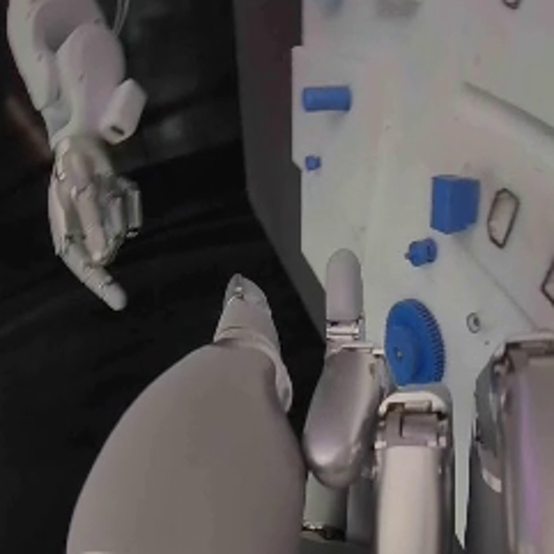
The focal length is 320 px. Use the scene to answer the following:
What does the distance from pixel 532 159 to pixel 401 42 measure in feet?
0.340

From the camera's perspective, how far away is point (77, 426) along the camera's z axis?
0.695 metres

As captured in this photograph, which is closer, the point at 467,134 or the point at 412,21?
the point at 467,134

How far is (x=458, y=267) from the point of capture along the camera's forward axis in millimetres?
163

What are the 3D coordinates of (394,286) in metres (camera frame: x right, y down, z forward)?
(0.085, 0.003, 0.222)

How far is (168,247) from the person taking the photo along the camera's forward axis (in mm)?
1032

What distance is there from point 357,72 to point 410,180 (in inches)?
3.18

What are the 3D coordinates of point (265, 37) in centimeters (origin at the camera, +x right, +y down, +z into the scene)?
(-1.6, -24.2, 36.5)

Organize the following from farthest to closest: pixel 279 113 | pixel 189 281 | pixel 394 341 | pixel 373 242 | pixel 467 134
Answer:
1. pixel 189 281
2. pixel 279 113
3. pixel 373 242
4. pixel 394 341
5. pixel 467 134

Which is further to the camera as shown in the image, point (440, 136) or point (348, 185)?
point (348, 185)

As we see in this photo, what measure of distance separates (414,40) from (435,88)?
0.029 meters

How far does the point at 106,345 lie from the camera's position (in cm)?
83.8

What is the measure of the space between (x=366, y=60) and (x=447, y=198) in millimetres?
122

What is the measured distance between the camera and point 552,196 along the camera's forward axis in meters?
0.098

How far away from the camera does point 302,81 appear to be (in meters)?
0.290

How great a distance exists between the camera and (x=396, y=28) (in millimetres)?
174

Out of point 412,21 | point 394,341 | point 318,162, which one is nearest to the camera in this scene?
point 412,21

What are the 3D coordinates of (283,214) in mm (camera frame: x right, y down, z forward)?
(9, -64, 408)

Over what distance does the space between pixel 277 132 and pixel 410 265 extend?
0.245 m

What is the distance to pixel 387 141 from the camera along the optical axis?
201 mm

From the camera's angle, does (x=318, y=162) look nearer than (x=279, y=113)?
Yes

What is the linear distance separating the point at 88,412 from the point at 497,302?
2.933 ft

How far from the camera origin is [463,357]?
16.6 cm
